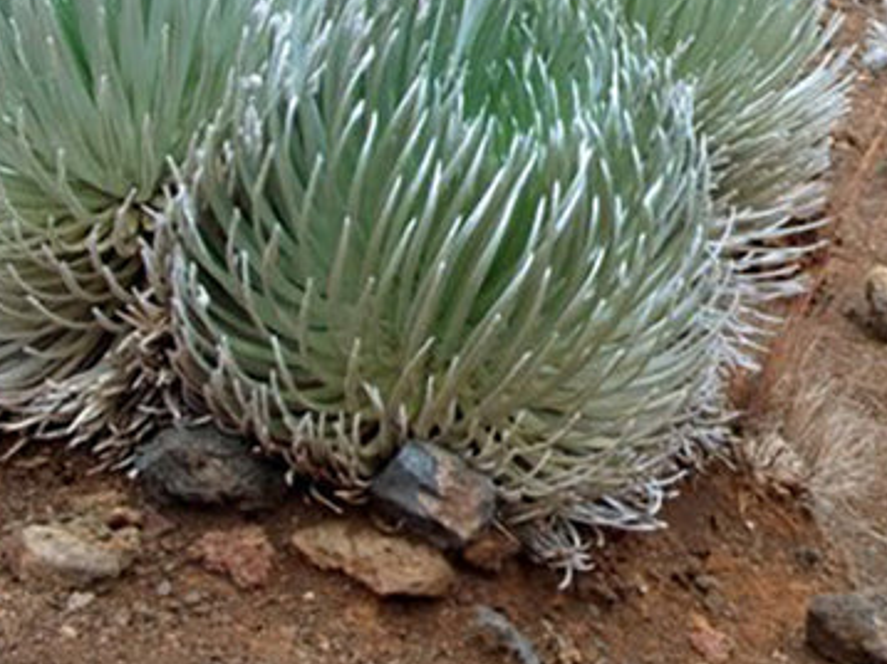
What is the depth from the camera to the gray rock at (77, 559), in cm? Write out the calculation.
Opposite edges: (13, 545), (140, 553)
Actual size across the view: about 10.3 cm
Size in pixels = sqrt((140 - 13)^2 + (553 - 545)^2) = 127 px
Focal length: about 1760 px
Depth = focal length * actual size / size in pixels = 1760 * 10.3 / 127 = 142.7 cm
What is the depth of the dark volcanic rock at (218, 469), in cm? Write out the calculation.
Opposite edges: (132, 467), (284, 483)
Actual size across the view: about 12.9 cm
Size in pixels = sqrt((284 - 132)^2 + (483 - 467)^2) = 153 px
Depth = focal length * actual size / size in pixels = 1760 * 12.9 / 153 = 148.4 cm
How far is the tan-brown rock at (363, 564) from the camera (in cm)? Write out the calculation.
Opposite edges: (292, 535), (451, 588)
Actual size across the view: about 13.8 cm
Size in pixels = sqrt((451 - 292)^2 + (588 - 535)^2) = 168 px
Depth = focal length * actual size / size in pixels = 1760 * 13.8 / 168 = 144.6 cm
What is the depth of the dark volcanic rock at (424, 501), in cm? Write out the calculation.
Opposite edges: (386, 463), (489, 527)
Actual size across the view: about 10.1 cm
Size in pixels = sqrt((489 - 386)^2 + (527 - 463)^2) = 121 px
Depth = focal length * actual size / size in pixels = 1760 * 10.1 / 121 = 146.9 cm
